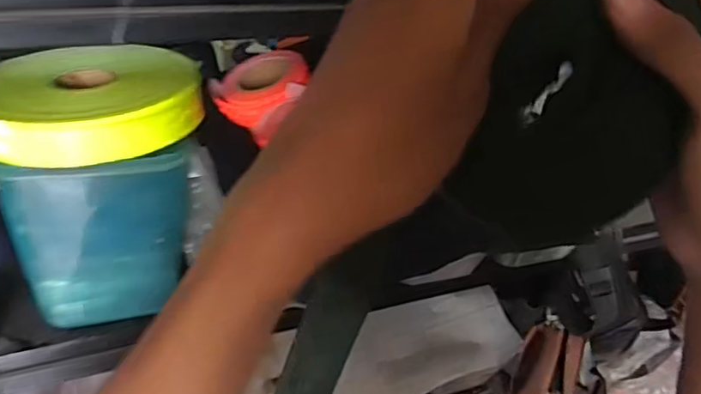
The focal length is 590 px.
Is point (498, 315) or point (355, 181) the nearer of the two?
point (355, 181)

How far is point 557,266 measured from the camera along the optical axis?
0.611 metres

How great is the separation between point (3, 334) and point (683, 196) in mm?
458

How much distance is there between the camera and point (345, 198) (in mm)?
180

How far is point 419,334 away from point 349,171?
1.796 ft

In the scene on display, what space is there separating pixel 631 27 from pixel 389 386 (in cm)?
54.0

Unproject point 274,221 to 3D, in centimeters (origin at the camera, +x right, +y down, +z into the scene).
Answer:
(-2.3, 0.7, 17.8)

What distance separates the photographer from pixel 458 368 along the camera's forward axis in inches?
26.74

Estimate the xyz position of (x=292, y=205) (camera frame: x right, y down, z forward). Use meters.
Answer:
(-0.018, 0.003, 0.178)

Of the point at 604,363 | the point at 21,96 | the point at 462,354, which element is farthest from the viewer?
the point at 604,363

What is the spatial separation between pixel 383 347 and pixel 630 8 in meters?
0.534

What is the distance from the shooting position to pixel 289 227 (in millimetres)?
177

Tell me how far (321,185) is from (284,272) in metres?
0.028

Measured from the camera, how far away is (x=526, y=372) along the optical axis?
70.6 centimetres

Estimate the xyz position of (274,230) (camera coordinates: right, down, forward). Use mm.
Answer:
(-23, 10, 177)

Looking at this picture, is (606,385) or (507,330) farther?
(606,385)

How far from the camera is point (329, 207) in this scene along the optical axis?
17.9 cm

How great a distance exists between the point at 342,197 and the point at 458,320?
1.814 ft

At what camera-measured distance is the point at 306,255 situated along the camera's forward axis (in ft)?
0.585

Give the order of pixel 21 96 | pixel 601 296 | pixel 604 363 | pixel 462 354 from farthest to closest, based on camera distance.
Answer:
pixel 604 363 → pixel 462 354 → pixel 601 296 → pixel 21 96

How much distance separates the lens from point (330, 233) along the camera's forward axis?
0.590ft

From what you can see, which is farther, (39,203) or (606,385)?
(606,385)

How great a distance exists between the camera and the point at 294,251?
177 millimetres
